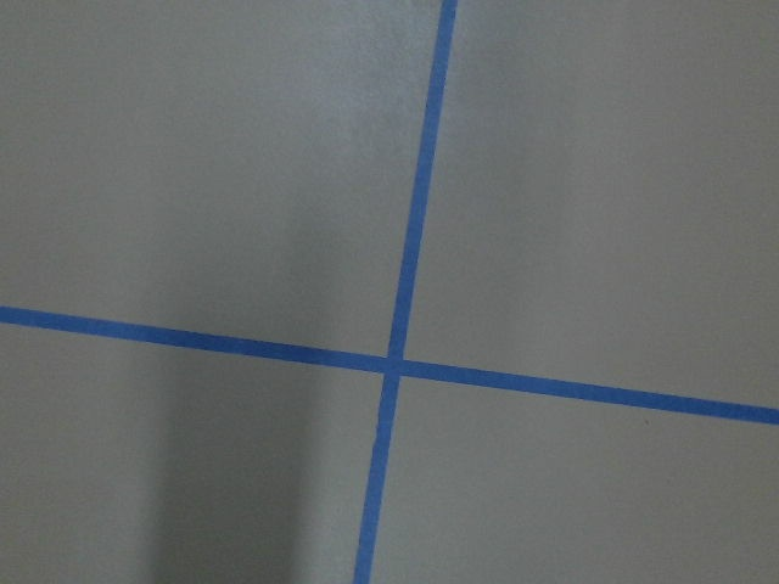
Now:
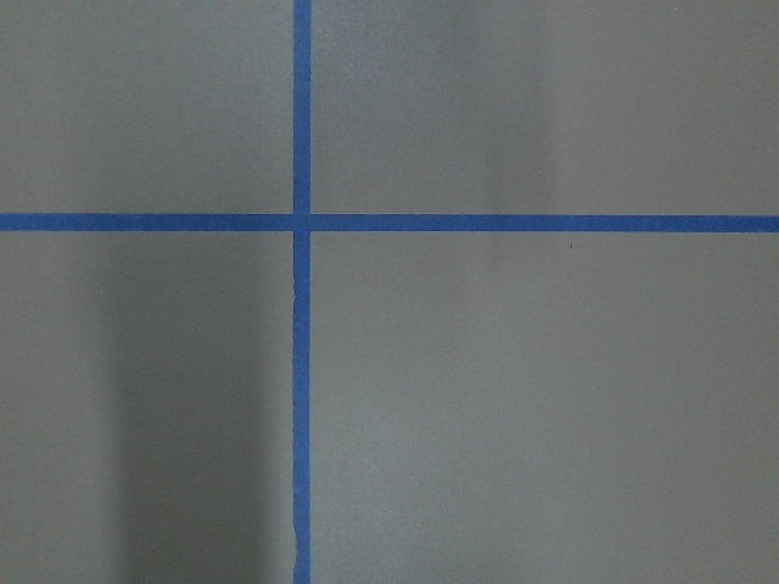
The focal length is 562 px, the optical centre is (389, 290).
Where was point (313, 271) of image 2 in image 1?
[398, 414]
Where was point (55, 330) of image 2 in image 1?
[145, 438]
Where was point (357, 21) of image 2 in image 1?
[469, 190]
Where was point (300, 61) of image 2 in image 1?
[412, 218]
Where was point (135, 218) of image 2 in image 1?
[240, 341]
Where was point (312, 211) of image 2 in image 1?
[405, 357]
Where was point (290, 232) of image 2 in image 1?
[381, 374]
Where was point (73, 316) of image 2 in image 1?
[165, 427]
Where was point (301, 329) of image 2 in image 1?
[378, 468]
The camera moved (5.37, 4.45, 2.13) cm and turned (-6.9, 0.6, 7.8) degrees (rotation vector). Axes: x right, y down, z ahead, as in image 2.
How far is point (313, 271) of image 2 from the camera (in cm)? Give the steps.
Match in image 1: (398, 414)
Lens distortion: small
Corrected for the turn = (398, 414) rotated by (6.9, -0.6, -7.8) degrees = (404, 343)
Shift in x = 404 - 313 = 91 px
Pixels from centre = 404 - 389 = 15 px
Depth = (focal length · move right - pixels from centre · move ahead) / shift = (562 · 5.37 - 15 · 2.13) / 91 = (3017.94 - 31.95) / 91 = 2985.99 / 91 = 32.8 cm
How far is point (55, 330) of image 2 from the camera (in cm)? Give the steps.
Match in image 1: (145, 438)
Lens distortion: small
Corrected for the turn = (145, 438) rotated by (6.9, -0.6, -7.8) degrees = (162, 399)
Shift in x = 162 - 55 = 107 px
Pixels from centre = 162 - 389 = -227 px
Depth = (focal length · move right - pixels from centre · move ahead) / shift = (562 · 5.37 - (-227) · 2.13) / 107 = (3017.94 - (-483.51)) / 107 = 3501.45 / 107 = 32.7 cm
